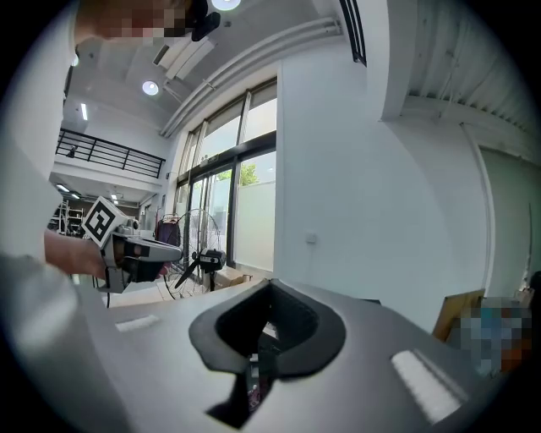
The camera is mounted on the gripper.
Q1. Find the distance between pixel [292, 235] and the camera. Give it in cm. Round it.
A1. roughly 118 cm

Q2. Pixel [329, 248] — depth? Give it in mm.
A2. roughly 999 mm

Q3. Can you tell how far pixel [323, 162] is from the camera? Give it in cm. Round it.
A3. roughly 108 cm

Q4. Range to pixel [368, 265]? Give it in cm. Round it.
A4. roughly 82 cm

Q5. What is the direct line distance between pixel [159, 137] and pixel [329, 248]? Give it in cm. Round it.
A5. roughly 587 cm

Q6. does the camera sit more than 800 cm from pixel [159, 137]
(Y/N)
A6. N

